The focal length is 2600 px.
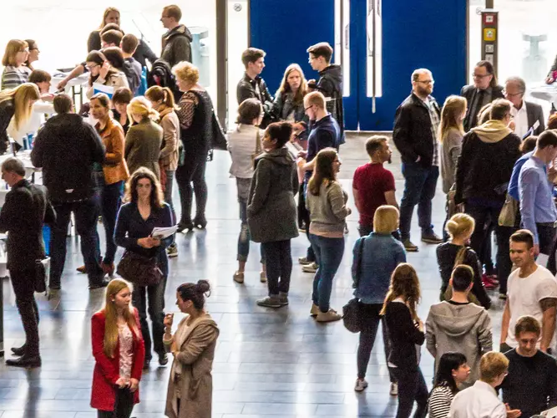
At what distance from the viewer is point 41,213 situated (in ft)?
60.1

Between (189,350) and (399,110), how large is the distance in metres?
9.31

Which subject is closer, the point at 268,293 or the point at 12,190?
the point at 12,190

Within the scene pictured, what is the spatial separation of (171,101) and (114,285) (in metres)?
8.24

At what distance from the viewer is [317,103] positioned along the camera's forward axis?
22506mm

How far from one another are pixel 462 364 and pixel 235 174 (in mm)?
8933

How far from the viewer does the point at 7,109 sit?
77.3ft

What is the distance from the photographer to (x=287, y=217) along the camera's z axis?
20.3 m

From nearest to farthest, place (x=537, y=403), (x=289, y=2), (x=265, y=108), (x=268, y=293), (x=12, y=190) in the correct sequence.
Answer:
(x=537, y=403) < (x=12, y=190) < (x=268, y=293) < (x=265, y=108) < (x=289, y=2)

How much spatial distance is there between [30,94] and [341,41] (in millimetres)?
10442

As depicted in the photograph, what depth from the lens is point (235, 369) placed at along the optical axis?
18.4m

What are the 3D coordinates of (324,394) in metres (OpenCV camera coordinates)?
(0.31, 1.24, 17.44)

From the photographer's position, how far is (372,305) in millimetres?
17072

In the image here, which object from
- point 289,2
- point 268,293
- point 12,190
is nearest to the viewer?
point 12,190

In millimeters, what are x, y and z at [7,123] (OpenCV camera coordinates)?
(-2471, -782, 23752)

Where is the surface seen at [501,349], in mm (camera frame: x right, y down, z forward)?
(1379, 871, 16128)

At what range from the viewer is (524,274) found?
16146 millimetres

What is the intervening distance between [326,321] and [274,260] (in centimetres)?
75

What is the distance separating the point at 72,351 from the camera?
19232 mm

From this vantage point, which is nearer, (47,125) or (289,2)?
(47,125)

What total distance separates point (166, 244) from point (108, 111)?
406cm

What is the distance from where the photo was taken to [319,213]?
19584 mm
